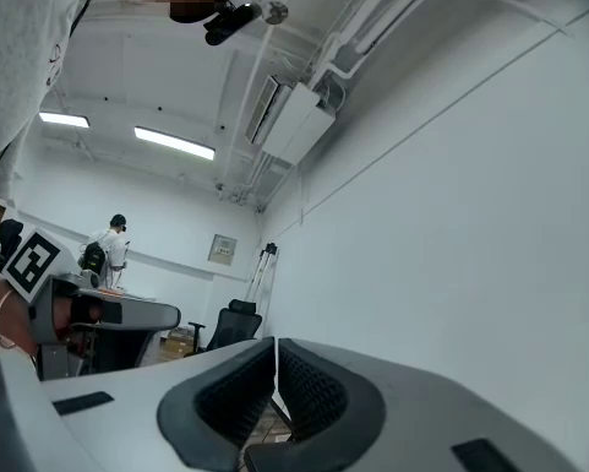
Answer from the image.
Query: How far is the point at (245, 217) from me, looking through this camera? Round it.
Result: Roughly 3.8 meters.
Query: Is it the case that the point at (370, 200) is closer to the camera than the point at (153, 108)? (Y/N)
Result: Y.
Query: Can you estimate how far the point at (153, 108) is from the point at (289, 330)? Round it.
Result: Roughly 3.7 meters.
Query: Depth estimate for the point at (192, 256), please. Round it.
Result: Roughly 3.1 meters.
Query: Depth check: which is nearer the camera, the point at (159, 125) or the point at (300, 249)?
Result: The point at (300, 249).
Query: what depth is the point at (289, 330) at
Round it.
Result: Roughly 1.7 meters.
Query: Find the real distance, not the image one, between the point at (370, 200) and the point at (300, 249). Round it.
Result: Roughly 1.0 meters.
